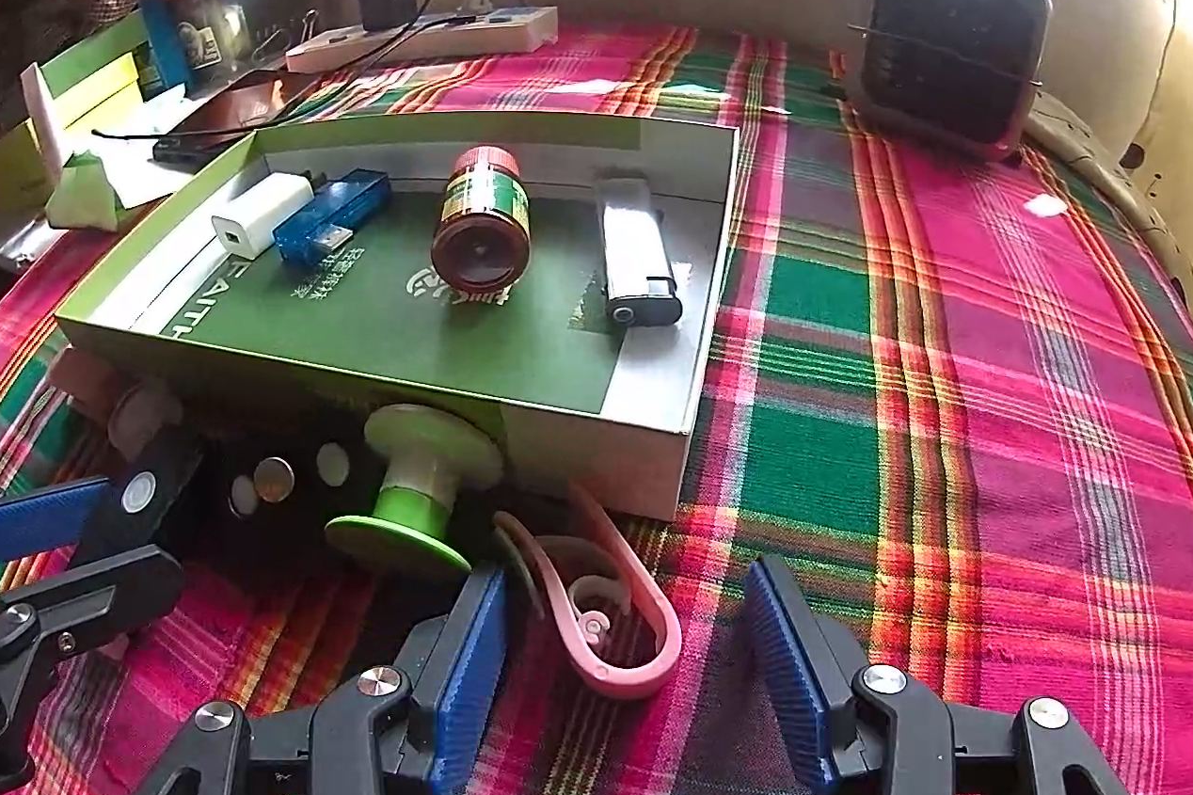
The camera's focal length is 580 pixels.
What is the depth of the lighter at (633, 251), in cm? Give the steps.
Physical span: about 2.0 cm
Edges: (603, 254), (665, 249)
Span in pixels = sqrt((665 - 603)^2 + (254 - 249)^2) = 62 px
Distance = focal length * physical span / span in pixels = 580 * 2.0 / 62 = 18.7 cm
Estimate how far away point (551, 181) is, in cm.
22.5
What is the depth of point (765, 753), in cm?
10.3
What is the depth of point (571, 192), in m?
0.22
